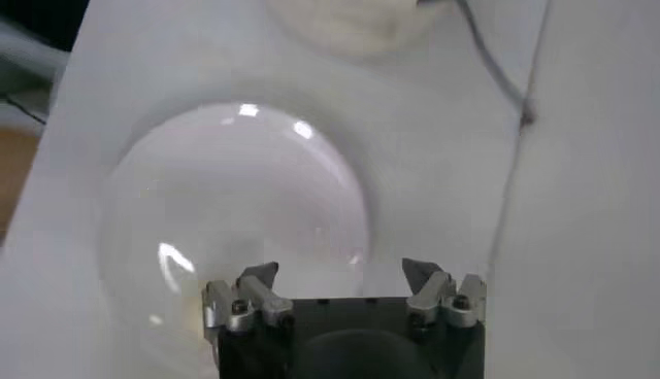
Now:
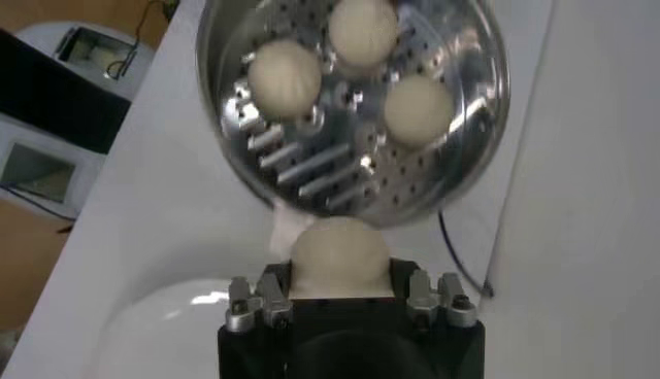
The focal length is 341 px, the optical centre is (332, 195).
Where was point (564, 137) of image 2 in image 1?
out of view
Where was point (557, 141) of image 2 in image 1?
out of view
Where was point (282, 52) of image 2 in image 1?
out of view
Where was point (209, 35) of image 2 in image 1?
out of view
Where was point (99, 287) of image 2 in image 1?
[107, 125]
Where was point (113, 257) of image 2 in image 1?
[119, 93]
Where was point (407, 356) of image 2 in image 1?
on the gripper
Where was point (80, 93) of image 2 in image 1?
out of view
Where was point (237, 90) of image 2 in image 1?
out of view
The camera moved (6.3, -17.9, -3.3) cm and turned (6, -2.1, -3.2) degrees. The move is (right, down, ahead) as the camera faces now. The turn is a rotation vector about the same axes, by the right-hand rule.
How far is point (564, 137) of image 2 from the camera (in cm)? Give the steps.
Same point in image 1: out of view, so can't triangulate
Depth ≈ 59.2 cm
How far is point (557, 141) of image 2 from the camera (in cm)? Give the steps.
Same point in image 1: out of view, so can't triangulate
Depth ≈ 58.9 cm
